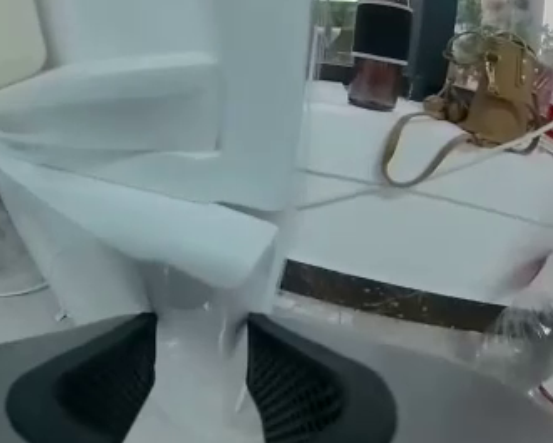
the spot at pixel (380, 178) distance from lens: 15.5 in.
which farther the dark jar at (381, 32) vs the spot at pixel (328, 273): The spot at pixel (328, 273).
more distant of the spot at pixel (386, 318) / the spot at pixel (199, 106): The spot at pixel (386, 318).
nearest pick (the spot at pixel (79, 17), the spot at pixel (358, 14)): The spot at pixel (79, 17).
the spot at pixel (234, 139) depth from viewpoint: 3.5 in.
